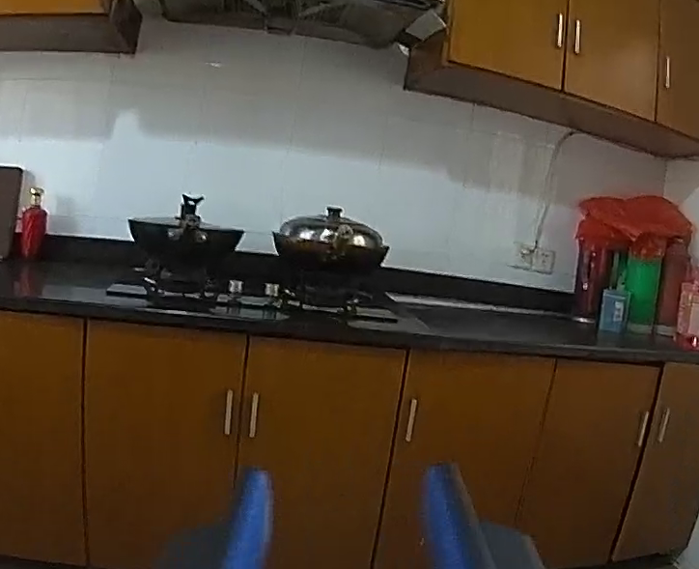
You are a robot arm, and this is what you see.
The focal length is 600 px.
In camera coordinates, point x=163, y=298 has a depth of one hundred thirty-five centimetres.
When point x=239, y=387 and point x=382, y=117 are compared by camera distance, the farther is point x=382, y=117.
The camera's distance to point x=678, y=25 comes out to one hundred sixty-seven centimetres.
The depth at point x=163, y=9 is one hundred sixty-two centimetres.
